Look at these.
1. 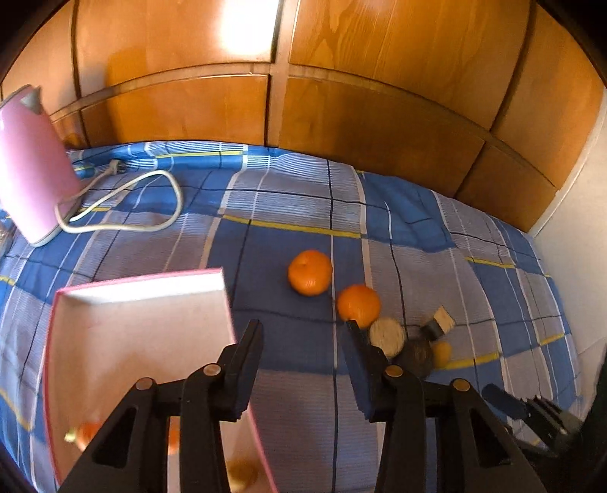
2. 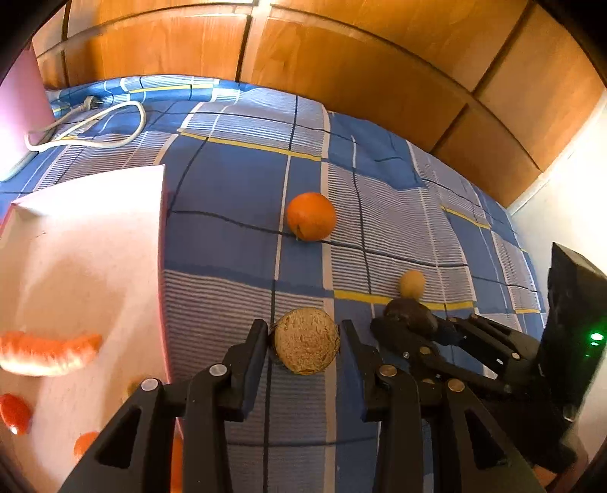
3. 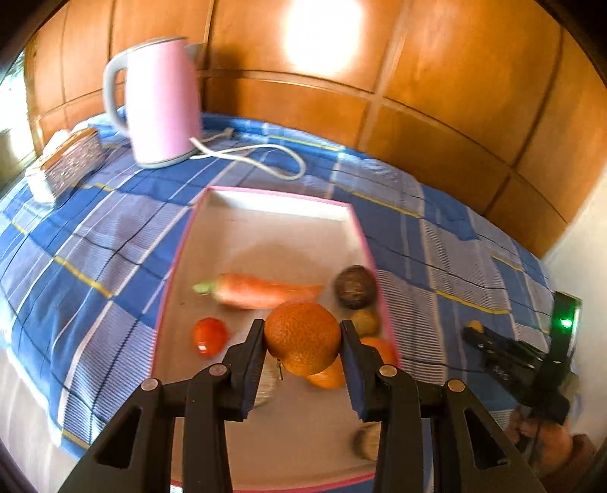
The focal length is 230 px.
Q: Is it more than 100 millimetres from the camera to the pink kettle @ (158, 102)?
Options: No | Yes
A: Yes
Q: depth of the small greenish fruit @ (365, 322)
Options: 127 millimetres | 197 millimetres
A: 197 millimetres
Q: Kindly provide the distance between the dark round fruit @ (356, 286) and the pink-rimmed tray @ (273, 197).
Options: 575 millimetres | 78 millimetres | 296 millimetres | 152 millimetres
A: 152 millimetres
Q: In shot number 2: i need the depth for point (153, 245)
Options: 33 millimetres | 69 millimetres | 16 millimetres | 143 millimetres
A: 143 millimetres
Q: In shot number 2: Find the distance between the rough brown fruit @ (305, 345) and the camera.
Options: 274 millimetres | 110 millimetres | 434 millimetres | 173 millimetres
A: 110 millimetres
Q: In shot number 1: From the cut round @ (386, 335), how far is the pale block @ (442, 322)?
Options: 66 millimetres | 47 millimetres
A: 66 millimetres
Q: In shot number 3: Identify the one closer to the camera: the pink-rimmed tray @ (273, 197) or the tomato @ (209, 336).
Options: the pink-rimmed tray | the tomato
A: the tomato
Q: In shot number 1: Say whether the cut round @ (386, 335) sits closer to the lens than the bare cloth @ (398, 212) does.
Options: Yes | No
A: Yes
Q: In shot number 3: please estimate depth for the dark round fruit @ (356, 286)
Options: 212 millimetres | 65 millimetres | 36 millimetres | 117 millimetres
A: 212 millimetres
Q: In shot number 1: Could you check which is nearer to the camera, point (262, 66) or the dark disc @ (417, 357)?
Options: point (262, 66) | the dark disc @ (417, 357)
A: the dark disc @ (417, 357)
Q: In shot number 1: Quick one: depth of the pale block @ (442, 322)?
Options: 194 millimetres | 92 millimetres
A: 194 millimetres
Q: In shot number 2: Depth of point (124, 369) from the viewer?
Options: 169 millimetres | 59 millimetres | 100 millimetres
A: 100 millimetres
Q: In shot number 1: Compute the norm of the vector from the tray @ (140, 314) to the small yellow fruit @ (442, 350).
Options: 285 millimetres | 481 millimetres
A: 285 millimetres
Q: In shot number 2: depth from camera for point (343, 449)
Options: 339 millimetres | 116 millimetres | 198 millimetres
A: 116 millimetres
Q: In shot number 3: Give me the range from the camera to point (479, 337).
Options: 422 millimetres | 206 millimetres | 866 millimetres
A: 206 millimetres
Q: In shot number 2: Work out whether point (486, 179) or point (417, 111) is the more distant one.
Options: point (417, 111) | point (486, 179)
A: point (486, 179)
